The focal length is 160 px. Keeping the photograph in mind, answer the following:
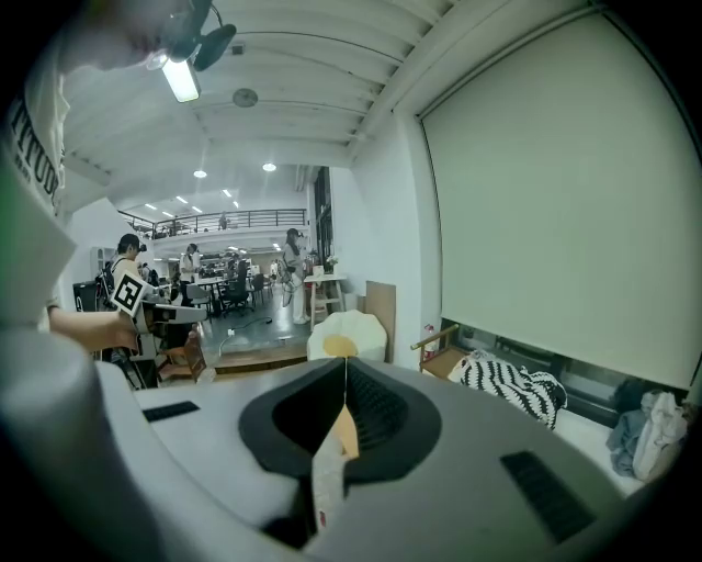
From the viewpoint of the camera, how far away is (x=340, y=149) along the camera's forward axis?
2015 mm

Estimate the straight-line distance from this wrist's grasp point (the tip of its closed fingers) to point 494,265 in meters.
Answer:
1.22

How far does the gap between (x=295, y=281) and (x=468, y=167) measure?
261.3cm

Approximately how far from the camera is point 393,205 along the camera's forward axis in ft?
4.78

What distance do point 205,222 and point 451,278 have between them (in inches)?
268.06

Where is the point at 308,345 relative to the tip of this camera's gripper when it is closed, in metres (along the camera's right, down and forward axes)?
(-0.448, 0.679, 1.719)

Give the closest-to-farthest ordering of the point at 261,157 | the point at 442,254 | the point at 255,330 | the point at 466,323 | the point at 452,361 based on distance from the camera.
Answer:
the point at 452,361 < the point at 466,323 < the point at 442,254 < the point at 261,157 < the point at 255,330

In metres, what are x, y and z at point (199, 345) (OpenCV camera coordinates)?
(-1.959, 0.835, 1.676)

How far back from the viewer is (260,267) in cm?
479.2

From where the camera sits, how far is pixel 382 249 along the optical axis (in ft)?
5.73

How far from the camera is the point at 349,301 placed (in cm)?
244.2

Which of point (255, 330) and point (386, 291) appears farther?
point (255, 330)

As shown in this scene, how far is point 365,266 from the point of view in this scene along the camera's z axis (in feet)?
7.20

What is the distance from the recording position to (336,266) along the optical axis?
2351 millimetres

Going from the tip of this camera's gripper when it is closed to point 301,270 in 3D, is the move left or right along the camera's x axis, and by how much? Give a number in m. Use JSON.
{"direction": "left", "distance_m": 0.768}

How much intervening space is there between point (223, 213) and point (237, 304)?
343.3 centimetres

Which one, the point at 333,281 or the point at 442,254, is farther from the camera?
the point at 333,281

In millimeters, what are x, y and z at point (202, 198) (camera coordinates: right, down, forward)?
(-4988, -2863, 4255)

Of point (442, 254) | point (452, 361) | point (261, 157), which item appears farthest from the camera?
point (261, 157)

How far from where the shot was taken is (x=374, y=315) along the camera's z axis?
2.00 meters

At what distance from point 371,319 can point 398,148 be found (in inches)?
69.69

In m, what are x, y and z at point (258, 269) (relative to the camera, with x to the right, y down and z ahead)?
(-2.771, -0.378, 4.767)

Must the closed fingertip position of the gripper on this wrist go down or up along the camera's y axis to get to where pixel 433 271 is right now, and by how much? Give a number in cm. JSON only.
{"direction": "up", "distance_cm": 13.5}

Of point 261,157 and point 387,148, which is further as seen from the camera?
point 261,157

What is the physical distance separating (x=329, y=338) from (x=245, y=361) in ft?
3.50

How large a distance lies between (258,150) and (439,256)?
2461 mm

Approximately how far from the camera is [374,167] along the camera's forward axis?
1652 millimetres
